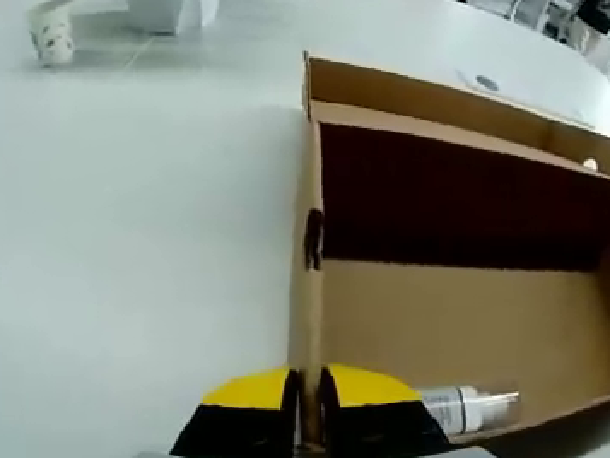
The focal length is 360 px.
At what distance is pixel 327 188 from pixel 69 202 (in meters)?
0.201

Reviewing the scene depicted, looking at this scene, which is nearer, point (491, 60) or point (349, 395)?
point (349, 395)

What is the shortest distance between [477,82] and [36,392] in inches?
23.95

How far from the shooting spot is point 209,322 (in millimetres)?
204

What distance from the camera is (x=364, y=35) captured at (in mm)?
510

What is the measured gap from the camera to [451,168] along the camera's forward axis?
7.73 inches

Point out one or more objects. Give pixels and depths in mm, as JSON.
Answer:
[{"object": "paper cup", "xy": [53, 29], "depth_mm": 323}, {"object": "white pump bottle", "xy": [470, 409], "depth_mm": 159}, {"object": "brown cardboard shoe box", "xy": [487, 313], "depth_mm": 227}]

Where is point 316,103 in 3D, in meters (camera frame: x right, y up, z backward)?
(0.011, 0.114, -0.316)

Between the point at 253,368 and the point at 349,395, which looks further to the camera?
the point at 253,368

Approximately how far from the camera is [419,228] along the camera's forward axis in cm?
23.7

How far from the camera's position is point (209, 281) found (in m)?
0.221

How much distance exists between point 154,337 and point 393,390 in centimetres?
15.2

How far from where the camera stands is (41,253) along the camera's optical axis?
21.0 cm

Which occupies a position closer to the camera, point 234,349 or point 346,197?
point 234,349

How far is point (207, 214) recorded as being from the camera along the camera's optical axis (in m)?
0.253

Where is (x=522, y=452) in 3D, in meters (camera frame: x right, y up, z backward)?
(0.136, -0.145, -0.166)

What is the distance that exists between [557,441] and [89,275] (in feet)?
1.101

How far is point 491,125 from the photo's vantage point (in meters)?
0.339
